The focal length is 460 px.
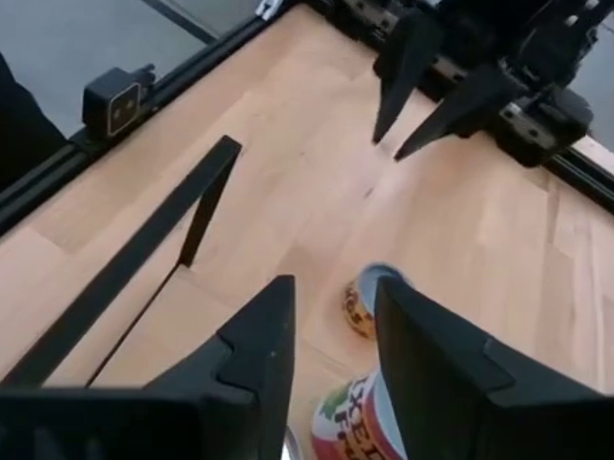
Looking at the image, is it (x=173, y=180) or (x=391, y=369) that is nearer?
(x=391, y=369)

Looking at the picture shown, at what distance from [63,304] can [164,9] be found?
1.834 meters

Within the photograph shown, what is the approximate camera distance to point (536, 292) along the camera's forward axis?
1.834ft

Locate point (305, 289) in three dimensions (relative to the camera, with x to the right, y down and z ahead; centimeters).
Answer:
(-0.2, 5.5, 42.5)

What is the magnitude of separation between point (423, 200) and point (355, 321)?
0.216 metres

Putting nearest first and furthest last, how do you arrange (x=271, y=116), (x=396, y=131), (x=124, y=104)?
(x=124, y=104) → (x=271, y=116) → (x=396, y=131)

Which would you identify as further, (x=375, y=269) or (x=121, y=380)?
(x=375, y=269)

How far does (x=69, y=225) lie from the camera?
0.364 metres

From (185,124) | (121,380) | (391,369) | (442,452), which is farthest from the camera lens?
(185,124)

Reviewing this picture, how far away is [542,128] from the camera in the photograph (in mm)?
321

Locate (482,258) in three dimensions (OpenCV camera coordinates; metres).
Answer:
(0.205, 0.033, 0.551)

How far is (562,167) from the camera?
730mm

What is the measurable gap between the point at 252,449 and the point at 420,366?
1.30 inches

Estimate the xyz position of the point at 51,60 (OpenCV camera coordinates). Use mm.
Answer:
(-828, -550, 1456)

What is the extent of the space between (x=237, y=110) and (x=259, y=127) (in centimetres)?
3.3

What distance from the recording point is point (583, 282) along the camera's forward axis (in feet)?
1.998

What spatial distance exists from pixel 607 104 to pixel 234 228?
145.70 inches

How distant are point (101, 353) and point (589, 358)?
512 mm

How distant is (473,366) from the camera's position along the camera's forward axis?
65mm

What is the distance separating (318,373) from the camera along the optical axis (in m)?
0.331

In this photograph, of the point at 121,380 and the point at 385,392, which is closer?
the point at 385,392

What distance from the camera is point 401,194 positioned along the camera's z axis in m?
0.556

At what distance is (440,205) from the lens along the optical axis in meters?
0.577
